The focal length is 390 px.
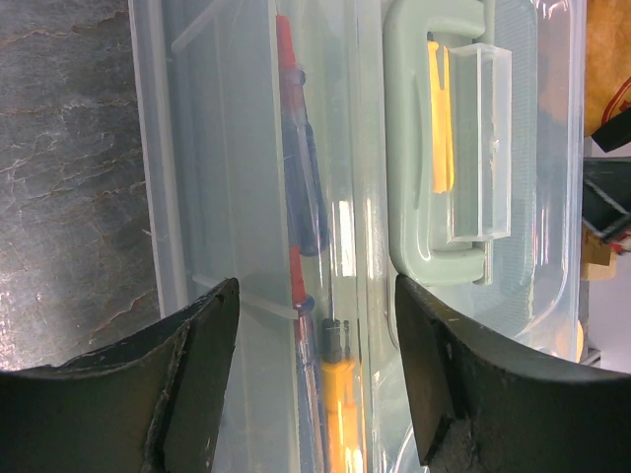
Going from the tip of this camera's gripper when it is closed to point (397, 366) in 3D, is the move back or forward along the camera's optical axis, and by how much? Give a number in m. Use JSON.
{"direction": "forward", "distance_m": 0.056}

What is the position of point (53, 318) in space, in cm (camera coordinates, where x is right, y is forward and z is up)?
(-18.2, 25.9, -5.5)

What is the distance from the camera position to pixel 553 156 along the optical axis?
206 mm

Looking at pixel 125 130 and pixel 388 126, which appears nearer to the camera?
pixel 388 126

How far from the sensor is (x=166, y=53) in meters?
0.17

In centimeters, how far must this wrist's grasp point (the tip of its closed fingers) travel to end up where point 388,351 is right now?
7.3

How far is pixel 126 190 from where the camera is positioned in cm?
27.9

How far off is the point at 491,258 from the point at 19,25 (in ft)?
1.01

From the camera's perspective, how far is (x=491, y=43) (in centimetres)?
15.9

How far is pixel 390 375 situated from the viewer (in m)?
0.20

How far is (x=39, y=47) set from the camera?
0.24 metres

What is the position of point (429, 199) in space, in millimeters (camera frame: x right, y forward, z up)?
(41, 147, 14)

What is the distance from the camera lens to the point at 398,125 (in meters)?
0.14

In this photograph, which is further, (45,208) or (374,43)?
(45,208)

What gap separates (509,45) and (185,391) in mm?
191

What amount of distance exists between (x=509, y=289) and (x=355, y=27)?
148mm

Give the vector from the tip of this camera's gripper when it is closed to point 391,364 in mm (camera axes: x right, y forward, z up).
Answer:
(39, 52, -46)

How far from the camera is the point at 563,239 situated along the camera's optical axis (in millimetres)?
208

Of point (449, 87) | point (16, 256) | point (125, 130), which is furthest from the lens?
point (125, 130)

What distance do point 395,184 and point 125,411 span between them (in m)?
0.11

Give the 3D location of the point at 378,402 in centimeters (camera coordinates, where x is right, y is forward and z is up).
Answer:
(2.9, 20.0, -8.6)

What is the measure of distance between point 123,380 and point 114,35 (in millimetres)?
286

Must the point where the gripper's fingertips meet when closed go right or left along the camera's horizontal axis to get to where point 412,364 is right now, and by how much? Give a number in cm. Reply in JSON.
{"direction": "right", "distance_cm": 3.0}

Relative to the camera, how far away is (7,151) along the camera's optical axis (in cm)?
24.0

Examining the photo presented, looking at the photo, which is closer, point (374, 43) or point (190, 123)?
point (374, 43)

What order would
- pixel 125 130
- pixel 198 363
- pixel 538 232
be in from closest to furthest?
pixel 198 363, pixel 538 232, pixel 125 130

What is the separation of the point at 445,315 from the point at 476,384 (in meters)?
0.03
